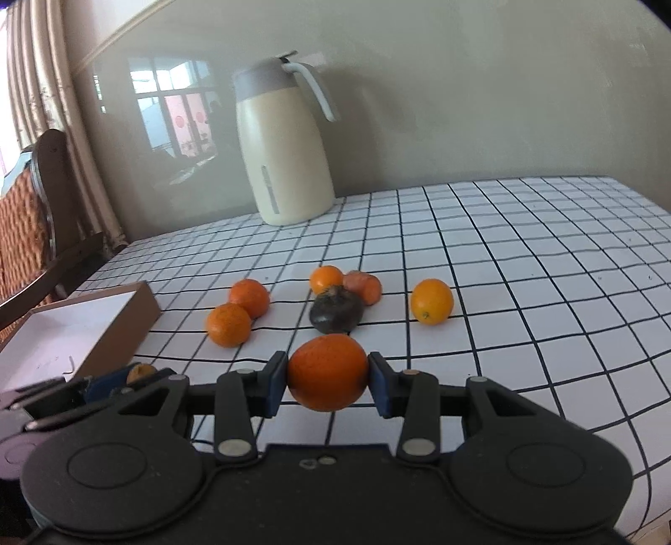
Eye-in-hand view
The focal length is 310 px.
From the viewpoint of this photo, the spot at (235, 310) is 25.6 cm away.
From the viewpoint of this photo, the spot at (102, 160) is 62.4 cm away.
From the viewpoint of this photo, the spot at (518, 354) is 18.2 cm away.
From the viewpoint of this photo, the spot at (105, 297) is 33.3 cm away.
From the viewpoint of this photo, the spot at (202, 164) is 59.8 cm away.
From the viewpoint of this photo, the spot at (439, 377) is 18.8 cm away.
